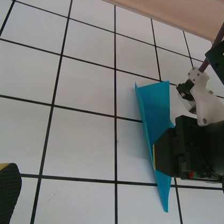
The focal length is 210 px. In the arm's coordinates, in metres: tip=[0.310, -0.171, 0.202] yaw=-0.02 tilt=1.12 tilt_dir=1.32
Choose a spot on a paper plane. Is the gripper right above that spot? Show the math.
Paper plane: at (154, 108)
Where the gripper would land: (49, 214)
Gap right in the picture ~ 0.143 m
Gap up in the picture ~ 0.165 m
Picture right, in the arm's axes = (cos(yaw), sin(yaw)) = (cos(-0.02), sin(-0.02)) = (1.000, -0.020)
Picture up, in the arm's axes = (-sin(yaw), cos(yaw)) = (0.020, 1.000)
Move = gap right * picture right + gap up * picture up = 0.143 * (1.000, -0.020) + 0.165 * (0.020, 1.000) = (0.146, 0.162) m
Target = tip + move = (0.310, -0.171) + (0.146, 0.162) = (0.456, -0.009) m
Distance to move = sqrt(0.146**2 + 0.162**2) = 0.218 m
Lined up (within 0.02 m)? 0.218 >= 0.02, so no
